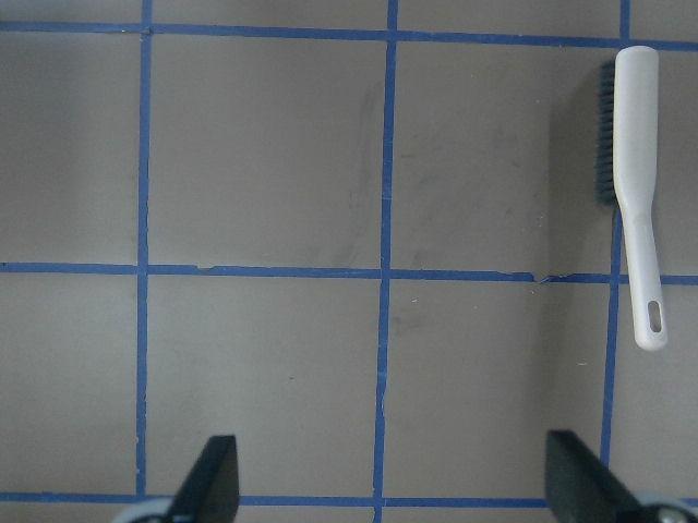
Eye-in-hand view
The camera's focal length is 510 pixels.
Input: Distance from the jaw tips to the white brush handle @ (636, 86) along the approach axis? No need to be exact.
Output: That'd be 12 in.
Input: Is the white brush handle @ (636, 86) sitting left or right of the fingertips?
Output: Right for the white brush handle @ (636, 86).
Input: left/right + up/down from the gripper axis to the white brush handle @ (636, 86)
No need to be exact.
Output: Move the gripper 10 in right and 7 in up.
